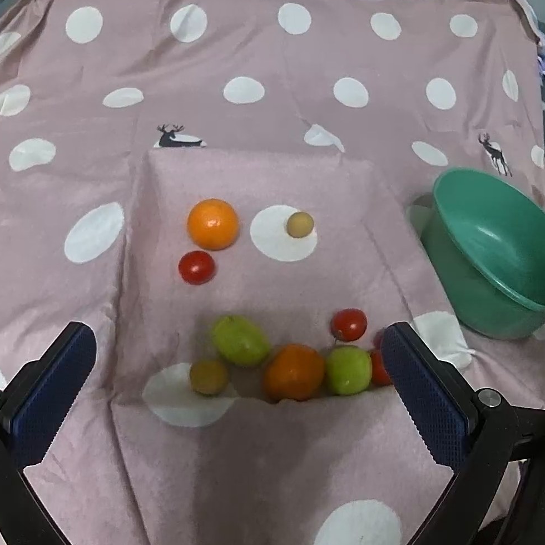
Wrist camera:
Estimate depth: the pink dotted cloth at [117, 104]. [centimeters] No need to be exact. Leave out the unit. 50
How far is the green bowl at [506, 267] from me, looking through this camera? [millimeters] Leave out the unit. 328
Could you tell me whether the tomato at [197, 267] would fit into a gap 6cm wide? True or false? True.
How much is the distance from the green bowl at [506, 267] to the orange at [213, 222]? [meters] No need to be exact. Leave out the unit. 0.36
